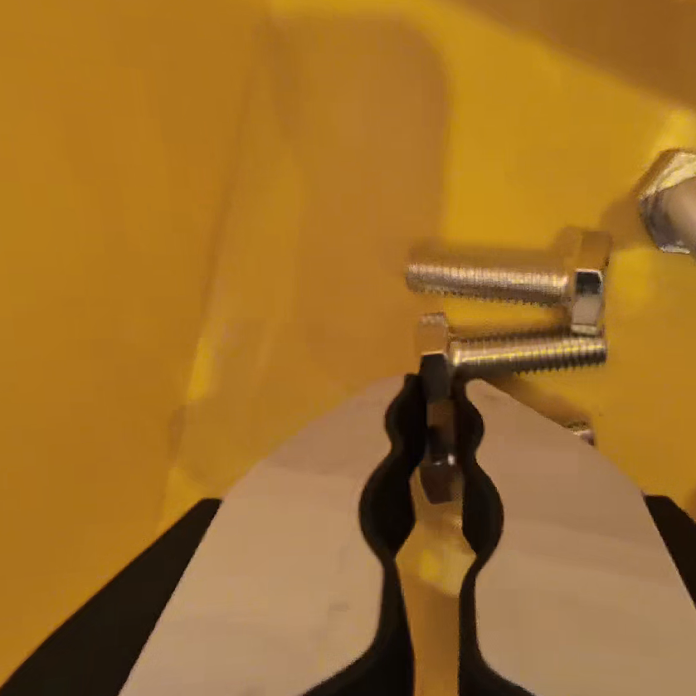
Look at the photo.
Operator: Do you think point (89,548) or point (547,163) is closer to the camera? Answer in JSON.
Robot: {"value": "point (547,163)"}
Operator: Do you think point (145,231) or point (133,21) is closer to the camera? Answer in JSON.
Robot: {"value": "point (133,21)"}
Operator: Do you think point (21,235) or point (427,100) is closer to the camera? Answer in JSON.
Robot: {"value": "point (21,235)"}
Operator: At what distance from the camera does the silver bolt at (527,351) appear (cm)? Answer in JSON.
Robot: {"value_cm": 12.6}
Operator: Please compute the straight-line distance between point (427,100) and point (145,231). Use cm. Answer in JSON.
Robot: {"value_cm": 5.4}
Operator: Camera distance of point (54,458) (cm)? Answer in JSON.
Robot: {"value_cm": 12.1}
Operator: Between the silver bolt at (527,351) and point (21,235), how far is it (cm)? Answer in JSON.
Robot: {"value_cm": 8.3}
